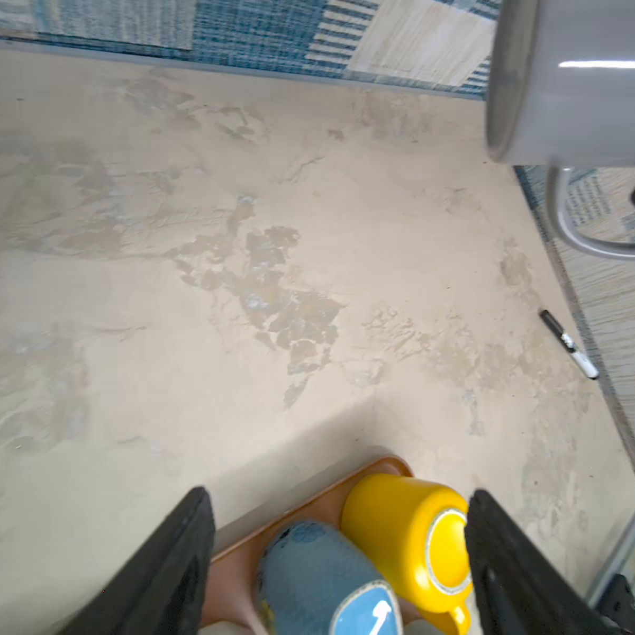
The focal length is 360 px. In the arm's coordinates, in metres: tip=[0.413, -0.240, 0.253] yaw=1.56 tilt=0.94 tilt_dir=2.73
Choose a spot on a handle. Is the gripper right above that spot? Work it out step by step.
Handle: pixel (556, 212)
Spot straight below the gripper: (209, 474)
Error right in the image ≈ 0.102 m
Error up in the image ≈ 0.110 m
Image right, in the arm's axes = (cos(yaw), sin(yaw)) = (cos(1.56), sin(1.56)) = (0.011, 1.000)
Image up, in the arm's axes = (-sin(yaw), cos(yaw)) = (-1.000, 0.011)
Move = error right × image right + error up × image up = 0.102 × (0.011, 1.000) + 0.110 × (-1.000, 0.011) = (-0.109, 0.103) m
Goal = tip + move = (0.413, -0.240) + (-0.109, 0.103) = (0.304, -0.137) m
Length of the move = √((-0.109)² + 0.103²) = 0.150 m
Lined up (within 0.02 m)? 0.150 ≥ 0.02, so no
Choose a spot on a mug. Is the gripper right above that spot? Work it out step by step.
Mug: pixel (324, 589)
Spot straight below the gripper: (209, 474)
Error right in the image ≈ 0.063 m
Error up in the image ≈ -0.060 m
Image right, in the arm's axes = (cos(yaw), sin(yaw)) = (cos(1.56), sin(1.56)) = (0.011, 1.000)
Image up, in the arm's axes = (-sin(yaw), cos(yaw)) = (-1.000, 0.011)
Move = error right × image right + error up × image up = 0.063 × (0.011, 1.000) + (-0.060) × (-1.000, 0.011) = (0.061, 0.062) m
Goal = tip + move = (0.413, -0.240) + (0.061, 0.062) = (0.474, -0.178) m
Length of the move = √(0.061² + 0.062²) = 0.087 m
Lined up (within 0.02 m)? 0.087 ≥ 0.02, so no
